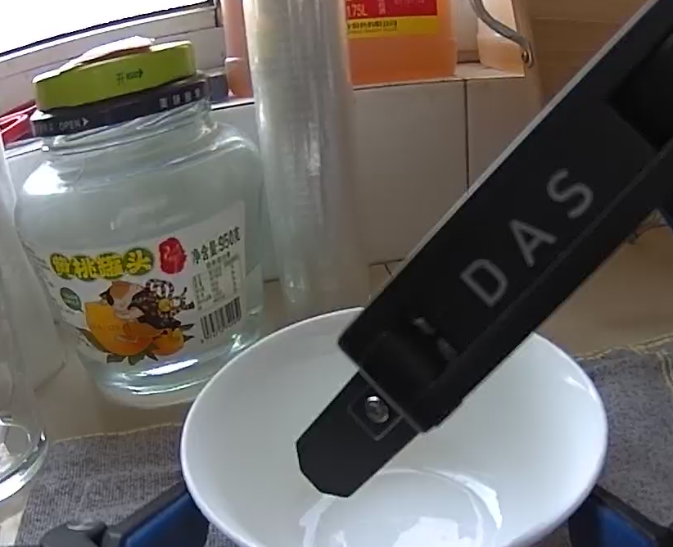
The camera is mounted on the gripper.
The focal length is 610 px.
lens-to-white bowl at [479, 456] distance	174mm
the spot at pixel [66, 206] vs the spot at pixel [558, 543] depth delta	63mm
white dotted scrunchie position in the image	Not in this picture
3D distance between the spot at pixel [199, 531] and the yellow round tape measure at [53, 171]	Not found
